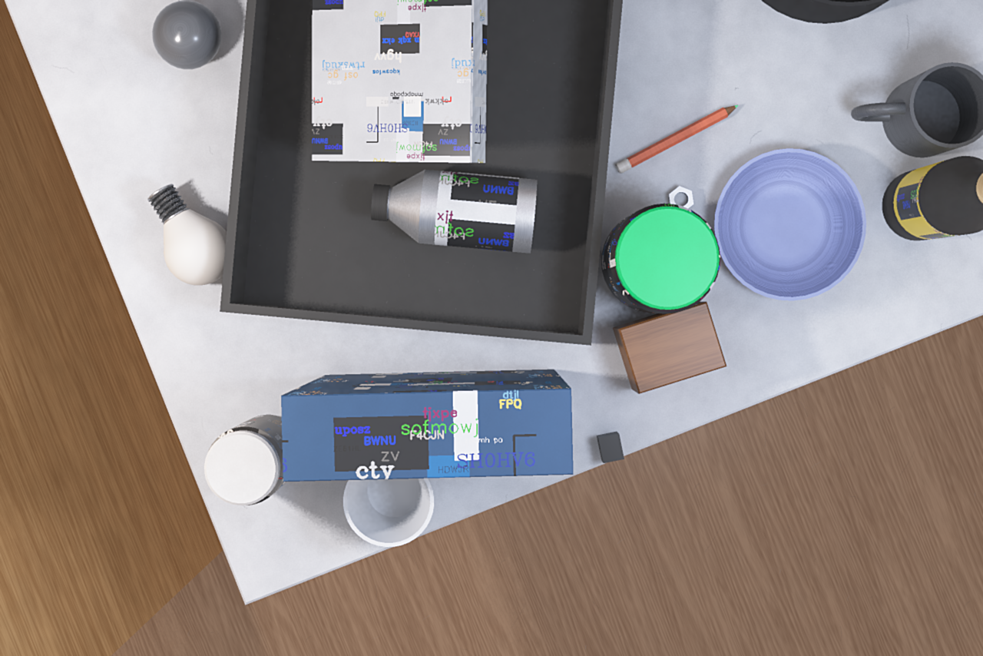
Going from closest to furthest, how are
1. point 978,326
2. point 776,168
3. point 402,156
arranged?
point 402,156, point 776,168, point 978,326

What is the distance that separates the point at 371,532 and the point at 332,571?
850mm

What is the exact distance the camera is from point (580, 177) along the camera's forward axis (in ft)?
4.425

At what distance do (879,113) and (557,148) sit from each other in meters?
0.266

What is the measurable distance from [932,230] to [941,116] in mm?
148

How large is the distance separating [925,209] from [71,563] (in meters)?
0.809

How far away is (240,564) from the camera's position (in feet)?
4.454

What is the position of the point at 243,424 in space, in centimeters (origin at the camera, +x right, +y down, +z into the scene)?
(-19.5, 7.6, 125.0)

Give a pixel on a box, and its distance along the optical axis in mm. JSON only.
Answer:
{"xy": [428, 425], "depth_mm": 1065}

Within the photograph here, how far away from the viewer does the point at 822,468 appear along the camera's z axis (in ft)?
6.959

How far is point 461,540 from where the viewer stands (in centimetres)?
212.3

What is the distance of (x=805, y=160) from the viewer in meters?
1.330

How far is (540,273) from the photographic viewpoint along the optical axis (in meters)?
1.350

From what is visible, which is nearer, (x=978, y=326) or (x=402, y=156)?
(x=402, y=156)

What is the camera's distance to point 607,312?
1.354 metres

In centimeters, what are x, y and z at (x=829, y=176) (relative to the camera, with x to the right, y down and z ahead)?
(28.3, -12.7, 133.3)

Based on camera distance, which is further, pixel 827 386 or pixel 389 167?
pixel 827 386

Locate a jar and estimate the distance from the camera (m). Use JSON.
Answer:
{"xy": [246, 462], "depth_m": 1.203}

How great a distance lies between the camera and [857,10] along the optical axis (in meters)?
1.283
